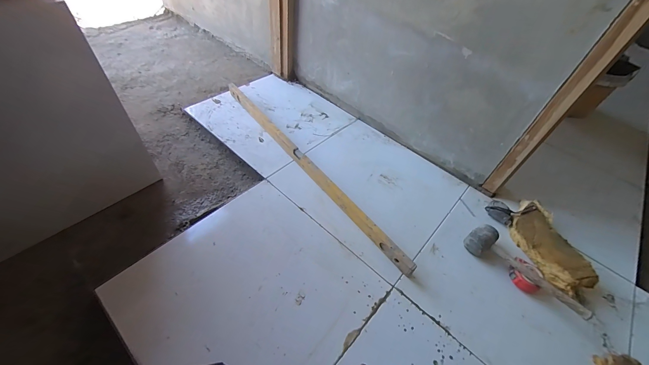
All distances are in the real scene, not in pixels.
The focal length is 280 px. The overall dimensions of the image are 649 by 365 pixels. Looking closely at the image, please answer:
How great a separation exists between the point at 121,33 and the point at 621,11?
2083 millimetres

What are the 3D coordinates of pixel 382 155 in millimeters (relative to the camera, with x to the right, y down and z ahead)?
(218, -103, 1038)

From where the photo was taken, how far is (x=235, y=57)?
4.984ft

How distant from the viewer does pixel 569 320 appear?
0.692 meters

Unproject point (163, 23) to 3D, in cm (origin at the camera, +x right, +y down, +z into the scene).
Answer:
(-101.5, -100.5, 174.6)

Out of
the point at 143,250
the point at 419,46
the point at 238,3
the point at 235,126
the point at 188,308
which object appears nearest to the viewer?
the point at 188,308

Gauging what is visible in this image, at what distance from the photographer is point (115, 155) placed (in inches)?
33.89

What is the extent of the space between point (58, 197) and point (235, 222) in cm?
61.1

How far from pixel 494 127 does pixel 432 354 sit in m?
0.643

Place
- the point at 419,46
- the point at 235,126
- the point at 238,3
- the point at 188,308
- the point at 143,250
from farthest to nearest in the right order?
the point at 238,3 → the point at 235,126 → the point at 419,46 → the point at 143,250 → the point at 188,308

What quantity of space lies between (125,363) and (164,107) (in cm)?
94.5

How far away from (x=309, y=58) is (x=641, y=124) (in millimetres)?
1712

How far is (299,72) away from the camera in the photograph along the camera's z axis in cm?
128.4

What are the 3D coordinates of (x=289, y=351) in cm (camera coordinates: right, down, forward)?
(-7.4, 36.2, 59.0)

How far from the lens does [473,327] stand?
0.660 metres

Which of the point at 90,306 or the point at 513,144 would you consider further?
the point at 513,144

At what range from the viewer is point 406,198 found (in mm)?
909

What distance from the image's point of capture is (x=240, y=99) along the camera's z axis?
112.6 cm

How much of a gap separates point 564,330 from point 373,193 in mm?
582

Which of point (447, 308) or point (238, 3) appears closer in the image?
point (447, 308)

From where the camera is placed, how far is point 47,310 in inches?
25.18

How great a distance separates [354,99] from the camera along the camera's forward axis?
1.155 m
